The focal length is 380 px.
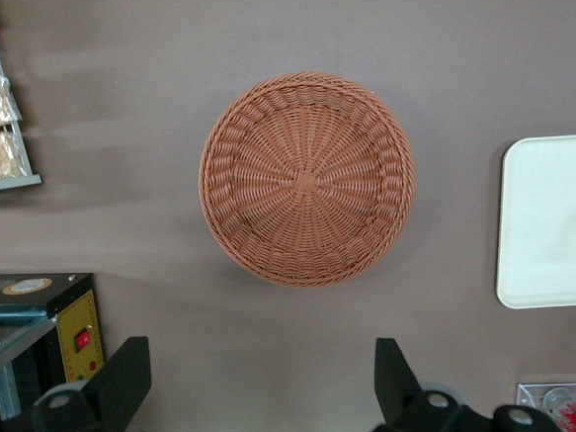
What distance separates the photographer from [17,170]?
0.56m

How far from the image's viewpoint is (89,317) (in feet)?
1.96

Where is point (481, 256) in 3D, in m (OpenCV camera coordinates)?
(0.304, 0.063, 0.592)

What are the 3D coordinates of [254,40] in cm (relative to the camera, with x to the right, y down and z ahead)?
(-4.7, -24.6, 53.9)

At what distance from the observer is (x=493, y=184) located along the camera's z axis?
1.867 feet

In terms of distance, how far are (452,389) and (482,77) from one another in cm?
50.3

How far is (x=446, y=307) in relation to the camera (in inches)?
24.07

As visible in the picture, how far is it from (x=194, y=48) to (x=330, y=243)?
0.34m

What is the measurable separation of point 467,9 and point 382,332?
1.622 feet

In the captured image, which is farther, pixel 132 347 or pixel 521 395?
pixel 521 395

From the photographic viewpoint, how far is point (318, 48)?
1.765 ft

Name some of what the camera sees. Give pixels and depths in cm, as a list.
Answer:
- empty basket (307, 180): 56.2 cm
- tray (549, 225): 57.6 cm

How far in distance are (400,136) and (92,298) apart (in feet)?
1.73

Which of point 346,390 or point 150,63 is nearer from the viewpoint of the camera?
point 150,63

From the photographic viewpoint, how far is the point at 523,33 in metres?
0.53

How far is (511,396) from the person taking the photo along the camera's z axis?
0.64 metres

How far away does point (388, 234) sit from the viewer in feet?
1.76

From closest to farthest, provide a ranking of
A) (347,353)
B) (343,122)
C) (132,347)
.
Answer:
(132,347) < (343,122) < (347,353)
